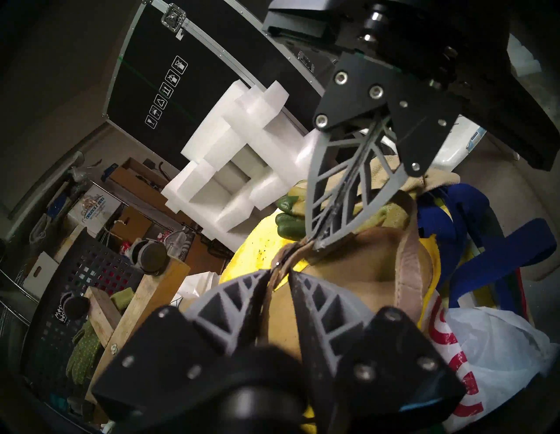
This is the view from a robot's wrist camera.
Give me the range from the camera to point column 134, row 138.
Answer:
Roughly 126.5 centimeters.
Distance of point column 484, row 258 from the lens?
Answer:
Roughly 12.5 centimeters.
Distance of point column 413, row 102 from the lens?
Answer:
Roughly 7.7 centimeters.
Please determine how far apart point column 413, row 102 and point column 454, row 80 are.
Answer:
Roughly 2.2 centimeters.
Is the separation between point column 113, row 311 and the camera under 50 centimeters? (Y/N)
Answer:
Y.
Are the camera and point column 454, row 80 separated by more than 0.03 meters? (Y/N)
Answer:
Y.
